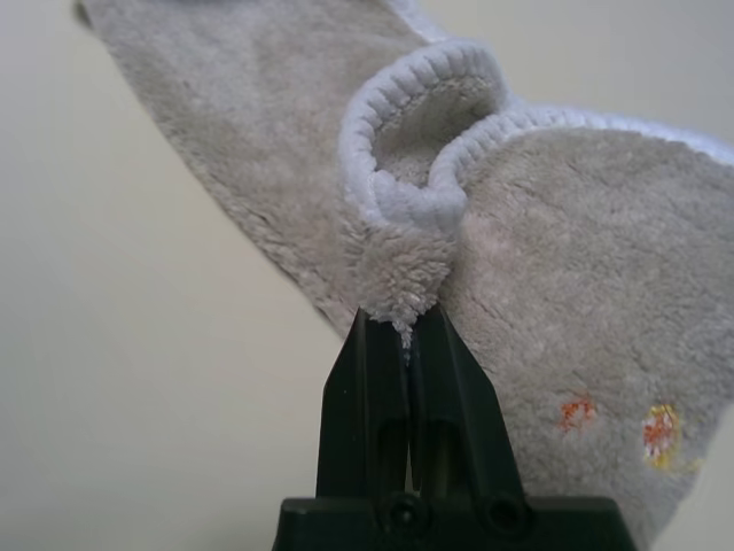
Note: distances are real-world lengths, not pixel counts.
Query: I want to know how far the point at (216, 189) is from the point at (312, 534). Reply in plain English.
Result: They're about 132 mm apart.
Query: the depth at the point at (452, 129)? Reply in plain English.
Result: The point at (452, 129) sits about 156 mm away.
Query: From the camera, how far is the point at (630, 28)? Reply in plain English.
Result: It's roughly 217 mm from the lens.
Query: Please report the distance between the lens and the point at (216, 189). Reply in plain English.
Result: 165 mm or so.
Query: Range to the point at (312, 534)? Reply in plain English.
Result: Maybe 60 mm.
